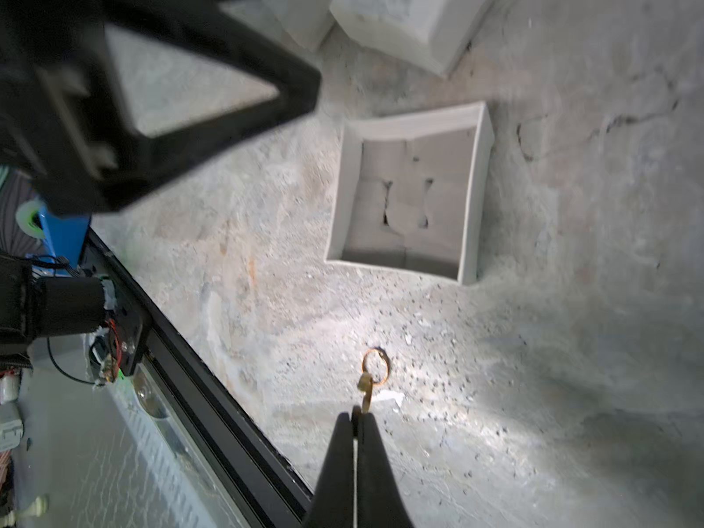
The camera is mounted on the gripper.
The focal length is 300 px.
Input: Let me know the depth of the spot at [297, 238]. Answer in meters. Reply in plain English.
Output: The depth of the spot at [297, 238] is 0.218 m.
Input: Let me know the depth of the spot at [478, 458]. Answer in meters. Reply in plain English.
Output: The depth of the spot at [478, 458] is 0.148 m.
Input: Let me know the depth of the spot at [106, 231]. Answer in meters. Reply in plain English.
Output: The depth of the spot at [106, 231] is 0.407 m.
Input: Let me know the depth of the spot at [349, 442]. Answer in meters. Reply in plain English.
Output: The depth of the spot at [349, 442] is 0.079 m.
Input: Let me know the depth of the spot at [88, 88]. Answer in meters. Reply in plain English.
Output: The depth of the spot at [88, 88] is 0.072 m.
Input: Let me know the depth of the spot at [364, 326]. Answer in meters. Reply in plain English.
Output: The depth of the spot at [364, 326] is 0.185 m.
